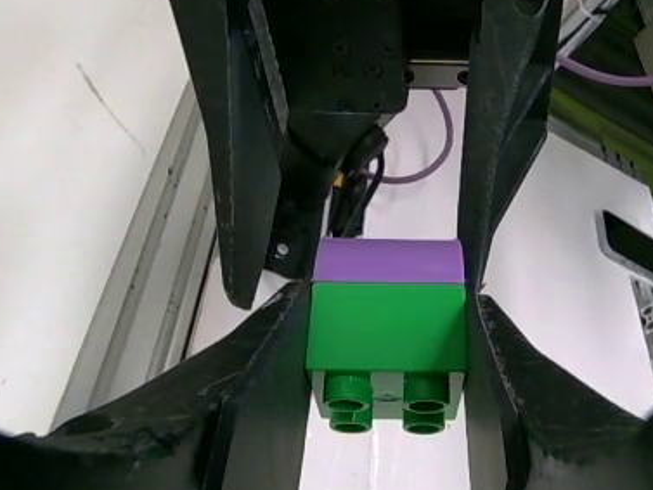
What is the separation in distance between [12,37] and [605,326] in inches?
25.22

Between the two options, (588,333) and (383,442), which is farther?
(588,333)

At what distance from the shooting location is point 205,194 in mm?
590

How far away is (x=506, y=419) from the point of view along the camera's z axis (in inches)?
3.15

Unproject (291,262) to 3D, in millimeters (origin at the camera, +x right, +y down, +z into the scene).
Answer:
(-27, 14, 562)

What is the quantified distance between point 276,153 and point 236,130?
2.9cm

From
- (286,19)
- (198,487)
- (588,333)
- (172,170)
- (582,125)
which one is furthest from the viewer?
(582,125)

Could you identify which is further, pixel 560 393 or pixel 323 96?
pixel 323 96

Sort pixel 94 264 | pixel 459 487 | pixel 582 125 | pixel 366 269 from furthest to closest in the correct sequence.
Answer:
pixel 582 125 → pixel 459 487 → pixel 94 264 → pixel 366 269

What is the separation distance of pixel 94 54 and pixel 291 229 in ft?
0.75

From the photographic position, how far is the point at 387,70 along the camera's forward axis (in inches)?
8.30

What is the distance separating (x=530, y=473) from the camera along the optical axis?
6.3 cm

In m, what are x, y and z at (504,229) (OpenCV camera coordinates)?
(0.200, -0.018, 0.745)

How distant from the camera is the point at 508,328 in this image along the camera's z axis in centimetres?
11.5

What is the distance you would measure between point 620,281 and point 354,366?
2.482ft

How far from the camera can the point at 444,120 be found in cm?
80.1

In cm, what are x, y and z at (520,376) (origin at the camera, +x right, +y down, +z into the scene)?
(2.7, 1.8, 9.2)

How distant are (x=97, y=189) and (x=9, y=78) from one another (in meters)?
0.11

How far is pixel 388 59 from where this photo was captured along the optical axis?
0.21 meters

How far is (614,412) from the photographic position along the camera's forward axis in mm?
77

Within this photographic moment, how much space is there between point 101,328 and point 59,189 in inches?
4.43

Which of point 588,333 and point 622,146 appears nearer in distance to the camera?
point 588,333

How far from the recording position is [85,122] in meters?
0.56
